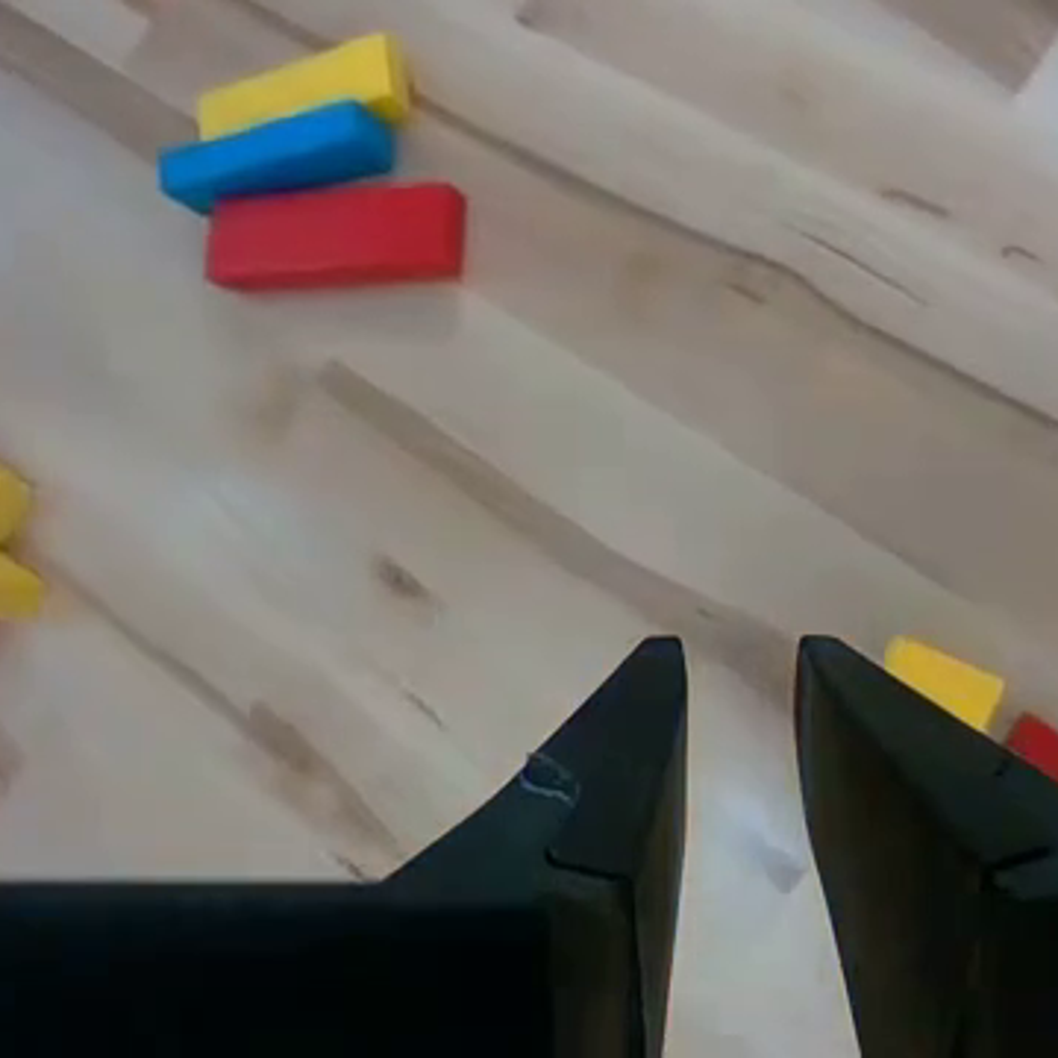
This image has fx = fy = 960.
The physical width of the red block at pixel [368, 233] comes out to 3.2 cm.
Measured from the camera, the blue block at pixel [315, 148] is 31.3 cm away.
